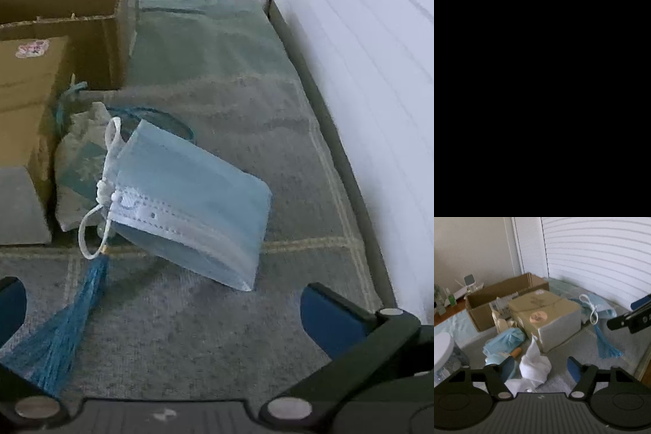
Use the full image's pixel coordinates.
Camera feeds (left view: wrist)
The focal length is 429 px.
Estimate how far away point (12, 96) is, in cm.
21.6
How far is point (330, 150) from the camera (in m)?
0.294
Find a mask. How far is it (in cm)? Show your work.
Pixel: (196, 193)
Edges: (98, 185), (266, 221)
Apparent span = sqrt((266 - 98)**2 + (221 - 185)**2) = 172 px
Actual span ~ 8.2 cm
Depth = focal length * actual span / apparent span = 429 * 8.2 / 172 = 20.5 cm
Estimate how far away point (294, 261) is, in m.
0.208
